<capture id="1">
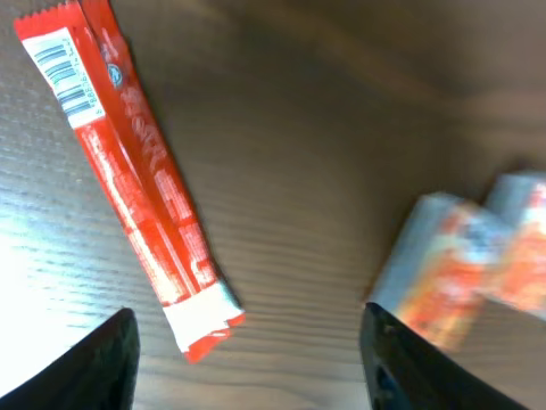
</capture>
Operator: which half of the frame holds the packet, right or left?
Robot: left
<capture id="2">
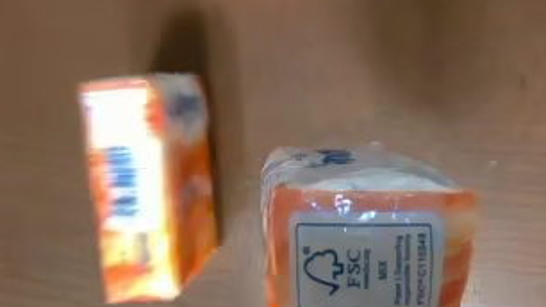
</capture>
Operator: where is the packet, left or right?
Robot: left
